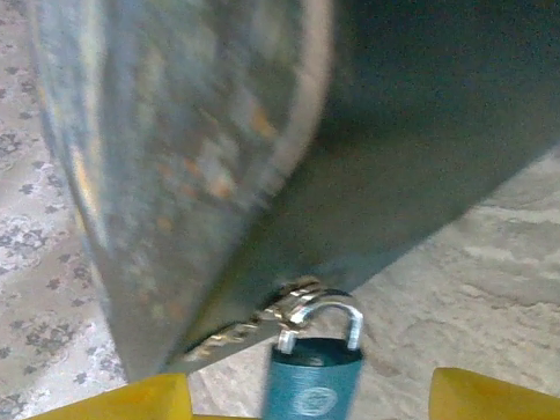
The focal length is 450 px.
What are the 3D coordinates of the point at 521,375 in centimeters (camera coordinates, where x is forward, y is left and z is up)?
(10.8, -6.0, -4.1)

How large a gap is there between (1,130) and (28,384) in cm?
28.6

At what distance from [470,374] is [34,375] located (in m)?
0.546

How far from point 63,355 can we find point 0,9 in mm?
402

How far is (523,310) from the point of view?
0.103m

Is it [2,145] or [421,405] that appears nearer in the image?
[421,405]

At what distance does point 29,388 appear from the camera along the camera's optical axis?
1.652ft

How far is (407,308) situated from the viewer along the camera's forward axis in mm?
138

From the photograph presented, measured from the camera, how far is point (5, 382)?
0.495 m

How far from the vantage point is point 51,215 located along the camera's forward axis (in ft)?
1.780

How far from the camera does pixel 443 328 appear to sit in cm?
12.7

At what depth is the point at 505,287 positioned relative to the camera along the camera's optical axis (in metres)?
0.106

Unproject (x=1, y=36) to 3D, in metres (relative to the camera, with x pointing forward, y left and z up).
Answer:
(0.536, 0.317, 0.198)

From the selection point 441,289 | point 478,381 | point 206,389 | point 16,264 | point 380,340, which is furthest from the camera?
point 16,264

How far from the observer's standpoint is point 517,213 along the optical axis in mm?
99

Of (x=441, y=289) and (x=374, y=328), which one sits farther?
(x=374, y=328)
